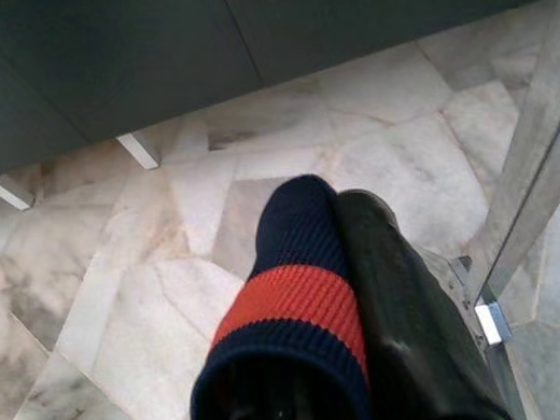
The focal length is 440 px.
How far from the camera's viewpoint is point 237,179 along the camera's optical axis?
985mm

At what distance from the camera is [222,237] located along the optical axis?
91.8 cm

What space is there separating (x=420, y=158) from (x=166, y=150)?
62.1 centimetres

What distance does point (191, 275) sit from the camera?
2.946 ft

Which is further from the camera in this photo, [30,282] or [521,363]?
[30,282]

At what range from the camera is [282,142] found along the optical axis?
3.273 feet

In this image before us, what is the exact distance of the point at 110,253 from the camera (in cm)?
99.9

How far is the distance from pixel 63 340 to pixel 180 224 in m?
0.34

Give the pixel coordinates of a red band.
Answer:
(293, 305)

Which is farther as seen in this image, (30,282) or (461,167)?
(30,282)

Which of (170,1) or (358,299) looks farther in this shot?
(170,1)

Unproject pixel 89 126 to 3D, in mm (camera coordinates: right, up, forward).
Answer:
(-367, 161, 838)

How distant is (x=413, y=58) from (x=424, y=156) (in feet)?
0.91

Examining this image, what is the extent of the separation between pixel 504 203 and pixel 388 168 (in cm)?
71.1

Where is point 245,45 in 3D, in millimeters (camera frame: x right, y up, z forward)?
(-58, 272, 716)

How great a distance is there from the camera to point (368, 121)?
94.7 cm

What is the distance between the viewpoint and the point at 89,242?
1.04 meters

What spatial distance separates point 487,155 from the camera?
820mm
